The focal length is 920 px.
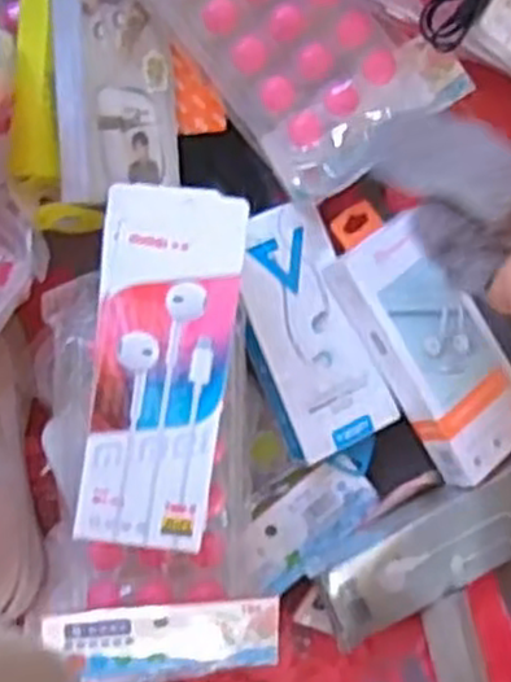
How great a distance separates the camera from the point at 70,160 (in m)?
0.575

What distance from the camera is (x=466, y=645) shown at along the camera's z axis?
0.711 m

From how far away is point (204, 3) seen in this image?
0.579 metres

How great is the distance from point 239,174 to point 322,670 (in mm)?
376

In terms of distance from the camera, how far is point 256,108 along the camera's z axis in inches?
24.09

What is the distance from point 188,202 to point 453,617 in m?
0.372

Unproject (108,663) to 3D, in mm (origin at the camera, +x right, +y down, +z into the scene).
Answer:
(-97, 207, 626)

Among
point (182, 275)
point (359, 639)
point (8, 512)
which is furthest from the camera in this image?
point (359, 639)

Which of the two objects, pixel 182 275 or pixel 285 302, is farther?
pixel 285 302

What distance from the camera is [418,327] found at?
0.651m

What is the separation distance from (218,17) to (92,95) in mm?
98

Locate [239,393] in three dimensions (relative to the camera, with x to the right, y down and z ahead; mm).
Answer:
(-12, 34, 635)

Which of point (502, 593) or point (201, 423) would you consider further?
point (502, 593)

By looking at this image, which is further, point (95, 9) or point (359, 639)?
point (359, 639)

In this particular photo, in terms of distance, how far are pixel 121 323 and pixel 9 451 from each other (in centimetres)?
14.3

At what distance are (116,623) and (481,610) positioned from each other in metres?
0.293

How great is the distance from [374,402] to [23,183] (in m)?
0.286

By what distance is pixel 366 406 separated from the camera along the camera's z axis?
0.664m

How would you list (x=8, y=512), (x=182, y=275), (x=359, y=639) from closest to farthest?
(x=182, y=275), (x=8, y=512), (x=359, y=639)

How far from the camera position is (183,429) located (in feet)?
1.835

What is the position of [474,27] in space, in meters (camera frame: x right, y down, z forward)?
(0.143, -0.205, 0.589)

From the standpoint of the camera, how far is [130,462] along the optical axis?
55.7 centimetres

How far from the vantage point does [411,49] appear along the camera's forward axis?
2.078ft
